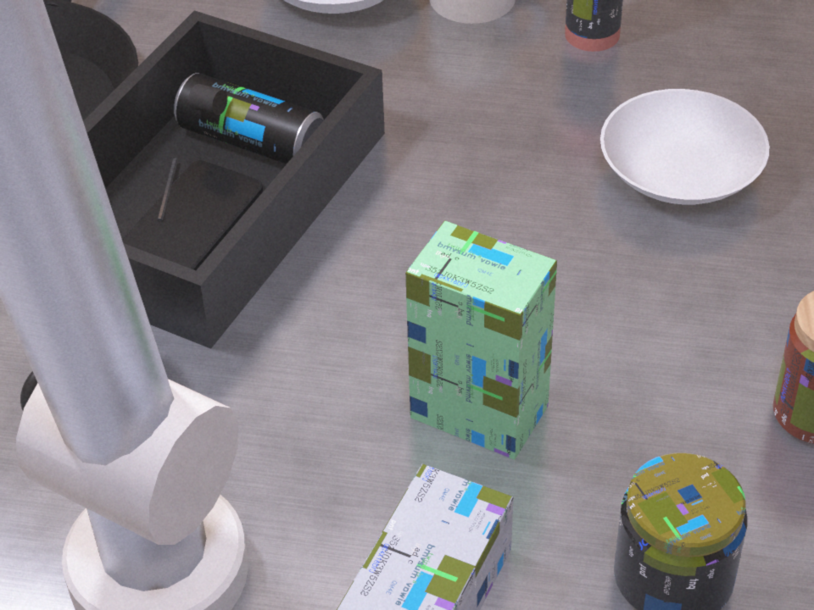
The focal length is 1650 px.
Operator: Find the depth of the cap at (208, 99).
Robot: About 4.8 feet.
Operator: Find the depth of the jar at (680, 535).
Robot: About 3.6 feet.
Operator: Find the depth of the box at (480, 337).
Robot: About 3.9 feet.
